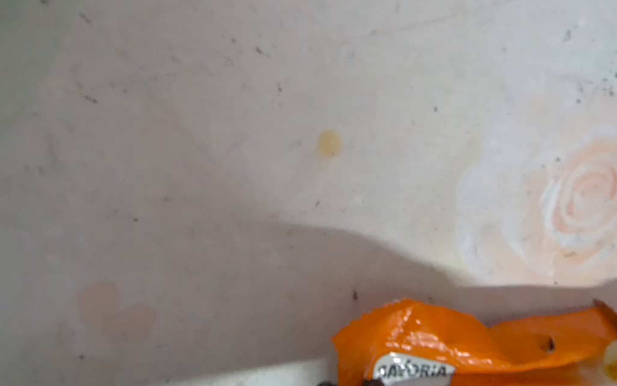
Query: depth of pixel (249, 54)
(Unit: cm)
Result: 8.8cm
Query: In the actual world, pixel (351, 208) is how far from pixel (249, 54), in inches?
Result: 1.6in
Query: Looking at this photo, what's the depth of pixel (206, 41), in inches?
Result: 3.4in
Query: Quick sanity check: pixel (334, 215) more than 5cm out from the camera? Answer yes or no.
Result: yes
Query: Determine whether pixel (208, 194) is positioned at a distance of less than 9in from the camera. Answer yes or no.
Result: yes
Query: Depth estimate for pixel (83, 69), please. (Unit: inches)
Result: 3.3in
